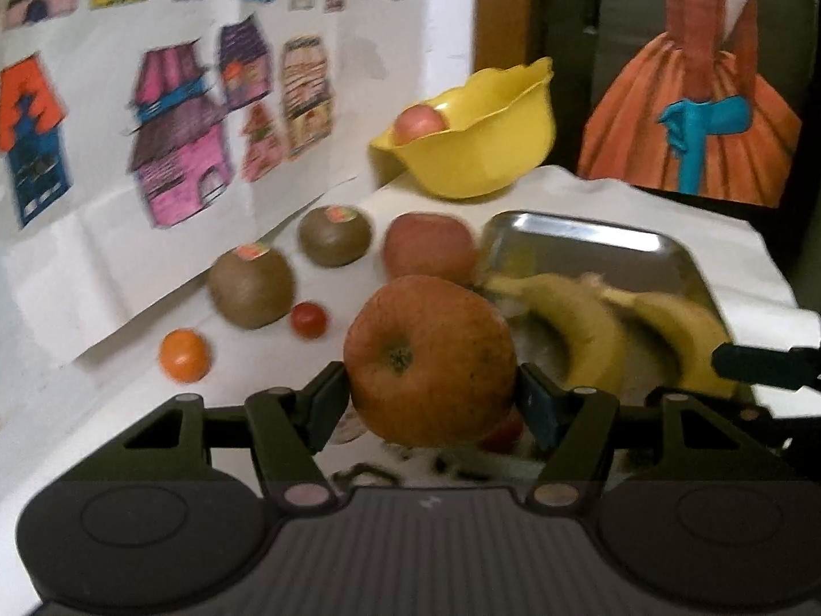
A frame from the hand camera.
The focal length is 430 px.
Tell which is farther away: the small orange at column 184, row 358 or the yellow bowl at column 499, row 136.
yellow bowl
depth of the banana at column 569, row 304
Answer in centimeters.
26.3
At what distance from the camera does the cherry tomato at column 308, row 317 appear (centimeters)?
25.9
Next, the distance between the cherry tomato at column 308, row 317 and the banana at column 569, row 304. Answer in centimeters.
16.7
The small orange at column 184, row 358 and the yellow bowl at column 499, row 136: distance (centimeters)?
32.4
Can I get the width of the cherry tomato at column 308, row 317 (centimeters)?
2.4
